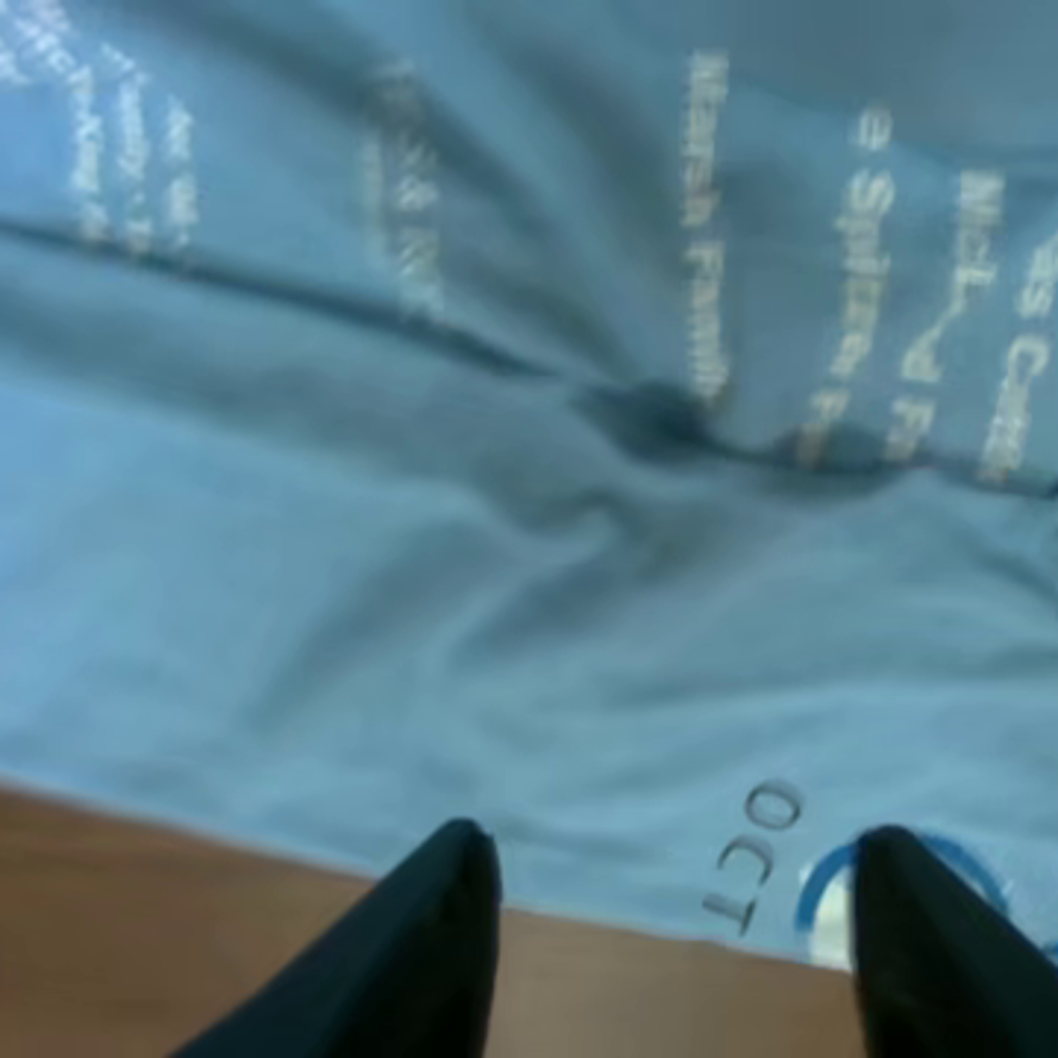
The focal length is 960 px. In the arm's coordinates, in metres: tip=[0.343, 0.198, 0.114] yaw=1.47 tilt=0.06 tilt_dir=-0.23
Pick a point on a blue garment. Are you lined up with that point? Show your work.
Blue garment: pixel (689, 436)
Going straight down, the gripper lands at: (678, 420)
Error right in the image ≈ 0.002 m
Error up in the image ≈ -0.004 m
Image right, in the arm's axes = (cos(yaw), sin(yaw)) = (cos(1.47), sin(1.47)) = (0.101, 0.995)
Image up, in the arm's axes = (-sin(yaw), cos(yaw)) = (-0.995, 0.101)
Move = error right × image right + error up × image up = 0.002 × (0.101, 0.995) + (-0.004) × (-0.995, 0.101) = (0.004, 0.002) m
Target = tip + move = (0.343, 0.198) + (0.004, 0.002) = (0.347, 0.200) m
Distance to move = √(0.004² + 0.002²) = 0.004 m
Lined up (within 0.02 m)? 0.004 < 0.02, so yes
